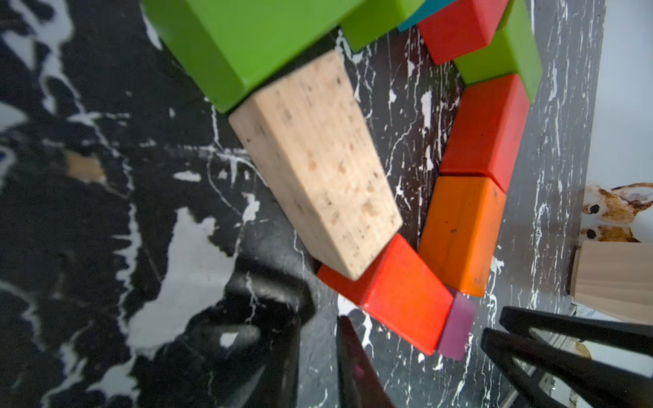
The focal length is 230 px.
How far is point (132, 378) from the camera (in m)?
0.067
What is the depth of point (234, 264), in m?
0.081
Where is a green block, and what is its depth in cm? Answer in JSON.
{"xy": [254, 38], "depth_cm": 4.9}
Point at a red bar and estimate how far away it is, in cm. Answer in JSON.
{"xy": [398, 293], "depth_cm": 8.6}
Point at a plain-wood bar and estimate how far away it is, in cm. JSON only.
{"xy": [315, 162], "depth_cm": 6.2}
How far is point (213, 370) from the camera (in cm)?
8.0
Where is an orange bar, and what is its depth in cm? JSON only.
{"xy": [459, 233], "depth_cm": 12.3}
